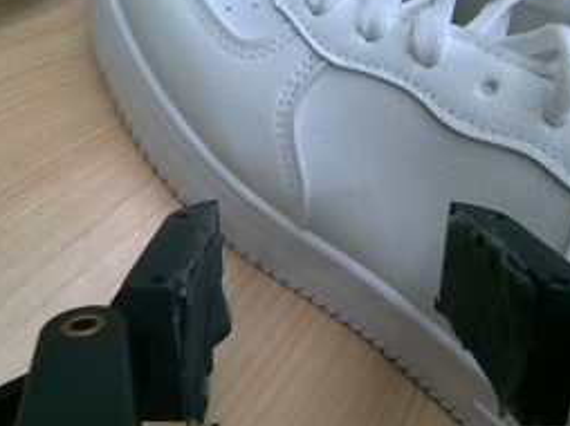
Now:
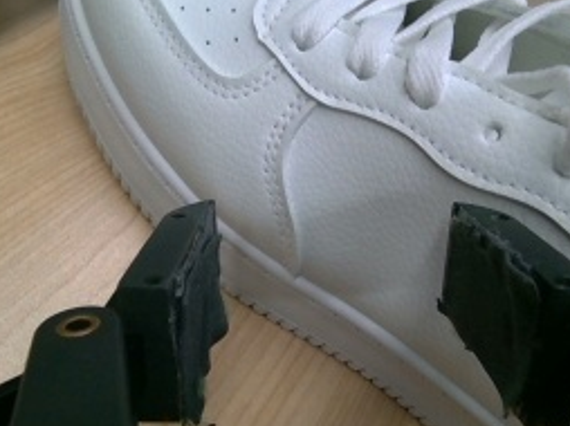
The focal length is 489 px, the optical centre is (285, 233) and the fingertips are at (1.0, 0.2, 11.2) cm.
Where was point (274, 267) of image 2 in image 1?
[282, 221]
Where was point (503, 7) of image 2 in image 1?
out of view
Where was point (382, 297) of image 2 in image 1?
[383, 248]
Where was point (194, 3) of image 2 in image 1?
out of view
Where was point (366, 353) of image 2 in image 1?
[368, 310]
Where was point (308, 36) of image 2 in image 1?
[321, 3]
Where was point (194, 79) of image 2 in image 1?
[214, 41]
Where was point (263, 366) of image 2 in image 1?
[269, 322]
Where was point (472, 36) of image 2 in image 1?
[473, 11]
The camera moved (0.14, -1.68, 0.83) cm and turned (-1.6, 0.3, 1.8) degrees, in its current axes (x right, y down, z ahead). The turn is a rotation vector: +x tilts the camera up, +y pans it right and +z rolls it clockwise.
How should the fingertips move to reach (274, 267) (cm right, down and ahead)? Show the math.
In image 1: (282, 221)
Lens distortion: small
Corrected for the turn = (282, 221) rotated by (1.6, -0.3, -1.8) degrees = (279, 207)
Parallax in y = 207 - 267 = -60 px
Pixels from centre = 207 - 233 = -26 px
Depth = (focal length · move down - pixels from centre · move ahead) / parallax = (489 · (-1.68) - (-26) · 0.83) / (-60) = (-821.52 - (-21.58)) / (-60) = -799.94 / (-60) = 13.3 cm
Right of the camera = (x - centre x) · depth / focal length = (274 - 285) · 13.3 / 489 = -0.3 cm
Down from the camera = (y - centre y) · depth / focal length = (267 - 233) · 13.3 / 489 = 0.9 cm
From the fingertips = (right, down, depth) - fingertips = (-0.3, 0.9, 13.3) - (1.0, 0.2, 11.2) = (-1.3, 0.7, 2.1) cm
Between the fingers? no
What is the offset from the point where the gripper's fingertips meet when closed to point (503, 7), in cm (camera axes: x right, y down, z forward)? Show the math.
In image 1: out of view, so can't triangulate
Depth by eye ≈ 10.4 cm
Right of the camera = (x - centre x) · depth / focal length = (503 - 285) · 10.4 / 489 = 4.6 cm
Down from the camera = (y - centre y) · depth / focal length = (7 - 233) · 10.4 / 489 = -4.8 cm
From the fingertips = (right, down, depth) - fingertips = (4.6, -4.8, 10.4) - (1.0, 0.2, 11.2) = (3.6, -5.0, -0.8) cm
Between the fingers? no
